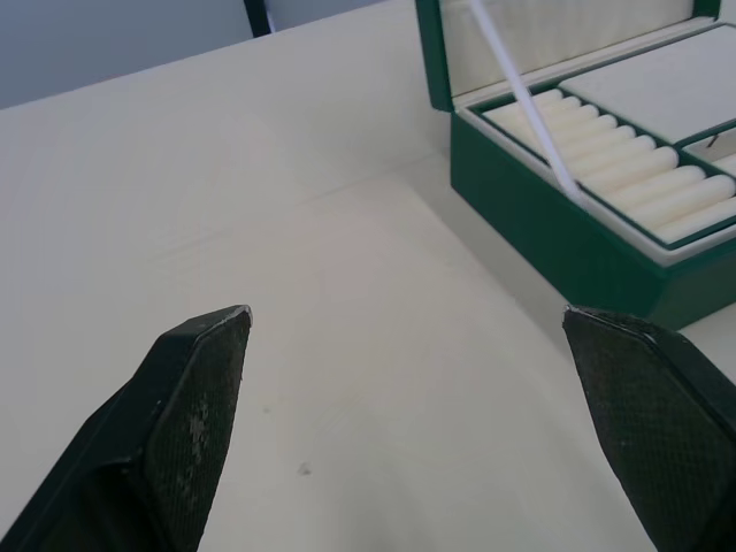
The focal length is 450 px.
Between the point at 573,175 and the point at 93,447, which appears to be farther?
the point at 573,175

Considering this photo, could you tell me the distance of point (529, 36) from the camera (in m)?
0.302

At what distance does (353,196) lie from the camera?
0.338 meters

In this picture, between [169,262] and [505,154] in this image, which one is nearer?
[505,154]

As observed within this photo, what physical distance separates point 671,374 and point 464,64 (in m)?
0.276

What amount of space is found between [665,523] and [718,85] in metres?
0.298

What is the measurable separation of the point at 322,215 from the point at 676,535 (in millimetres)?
284

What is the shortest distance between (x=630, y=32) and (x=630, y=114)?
11.9cm

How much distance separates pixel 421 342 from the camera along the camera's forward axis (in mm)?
238

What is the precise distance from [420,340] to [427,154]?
0.181 metres

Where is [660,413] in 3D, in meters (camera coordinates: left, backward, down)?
(-0.045, -0.068, 0.021)

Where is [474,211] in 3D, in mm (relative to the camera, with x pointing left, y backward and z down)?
(-73, -306, -44)

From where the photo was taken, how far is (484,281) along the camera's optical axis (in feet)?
0.861

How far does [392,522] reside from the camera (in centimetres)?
17.9

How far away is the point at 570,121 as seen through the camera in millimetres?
264

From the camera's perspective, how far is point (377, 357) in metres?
0.235

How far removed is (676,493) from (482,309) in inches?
7.22

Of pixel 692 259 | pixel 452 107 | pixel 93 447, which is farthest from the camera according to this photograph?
pixel 452 107

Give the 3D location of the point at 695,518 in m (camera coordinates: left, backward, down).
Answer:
(-0.046, -0.062, 0.033)

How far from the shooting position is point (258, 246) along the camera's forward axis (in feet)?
1.030

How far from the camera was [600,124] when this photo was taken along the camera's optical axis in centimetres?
25.6

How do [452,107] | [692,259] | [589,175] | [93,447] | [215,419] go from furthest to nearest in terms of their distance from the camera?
1. [452,107]
2. [589,175]
3. [692,259]
4. [215,419]
5. [93,447]
